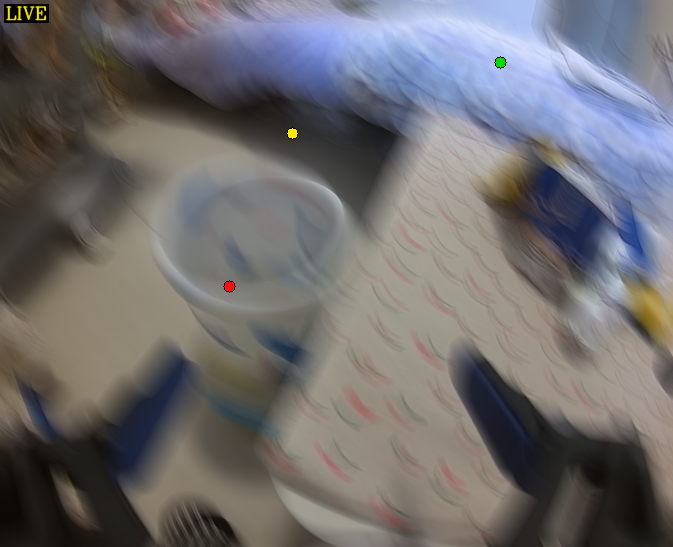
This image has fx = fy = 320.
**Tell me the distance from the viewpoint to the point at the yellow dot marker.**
1.023 m

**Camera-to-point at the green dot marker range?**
0.417 m

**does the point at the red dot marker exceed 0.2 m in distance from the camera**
yes

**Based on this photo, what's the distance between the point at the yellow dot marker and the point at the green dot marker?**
0.762 m

